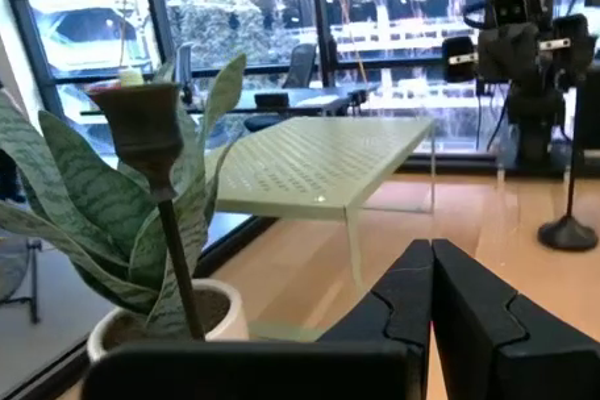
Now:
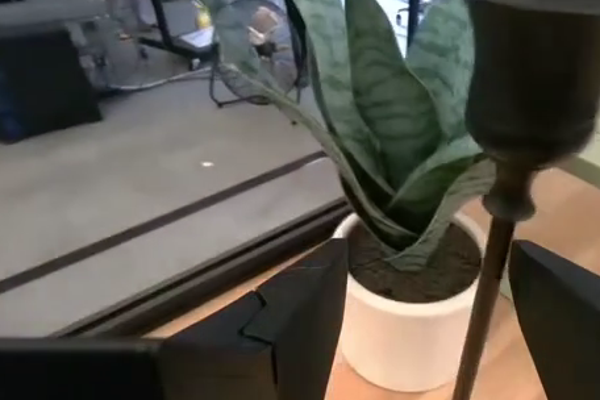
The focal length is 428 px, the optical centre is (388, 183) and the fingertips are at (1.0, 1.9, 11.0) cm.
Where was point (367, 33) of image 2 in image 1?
[67, 149]
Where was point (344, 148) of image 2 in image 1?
[75, 242]
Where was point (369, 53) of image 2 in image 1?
[74, 163]
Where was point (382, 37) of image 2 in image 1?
[80, 148]
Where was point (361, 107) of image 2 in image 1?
[81, 208]
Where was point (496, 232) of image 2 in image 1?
[168, 211]
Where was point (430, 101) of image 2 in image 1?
[137, 186]
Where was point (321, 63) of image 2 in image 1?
[35, 183]
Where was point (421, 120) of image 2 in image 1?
[135, 201]
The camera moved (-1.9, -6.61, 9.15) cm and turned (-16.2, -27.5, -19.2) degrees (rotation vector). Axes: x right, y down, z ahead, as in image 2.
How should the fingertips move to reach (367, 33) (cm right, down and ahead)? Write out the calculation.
In image 1: (67, 149)
Lens distortion: small
Corrected for the turn = (67, 149) rotated by (16.2, 27.5, 19.2) degrees = (345, -23)
Parallax in y = -23 − 33 = -56 px
Pixels from centre = -23 − 183 = -206 px
Depth = (focal length × move down − pixels from centre × move ahead) / parallax = (428 × (-6.61) − (-206) × 9.15) / (-56) = (-2829.08 − (-1884.9)) / (-56) = -944.18 / (-56) = 16.9 cm
Right of the camera = (x − centre x) × depth / focal length = (367 − 388) × 16.9 / 428 = -0.8 cm
Down from the camera = (y − centre y) × depth / focal length = (33 − 183) × 16.9 / 428 = -5.9 cm
Offset = (right, down, depth) − fingertips = (-0.8, -5.9, 16.9) − (1.0, 1.9, 11.0) = (-1.8, -7.8, 5.9) cm
Is that point where the fingertips would close? no
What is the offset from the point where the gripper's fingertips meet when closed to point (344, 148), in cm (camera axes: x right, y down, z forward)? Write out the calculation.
In image 1: (75, 242)
Lens distortion: small
Corrected for the turn = (75, 242) rotated by (16.2, 27.5, 19.2) degrees = (333, 62)
Parallax in y = 62 − 148 = -86 px
Pixels from centre = 62 − 183 = -121 px
Depth = (focal length × move down − pixels from centre × move ahead) / parallax = (428 × (-6.61) − (-121) × 9.15) / (-86) = (-2829.08 − (-1107.15)) / (-86) = -1721.93 / (-86) = 20.0 cm
Right of the camera = (x − centre x) × depth / focal length = (344 − 388) × 20.0 / 428 = -2.1 cm
Down from the camera = (y − centre y) × depth / focal length = (148 − 183) × 20.0 / 428 = -1.6 cm
Offset = (right, down, depth) − fingertips = (-2.1, -1.6, 20.0) − (1.0, 1.9, 11.0) = (-3.1, -3.5, 9.0) cm
Is that point where the fingertips would close? no
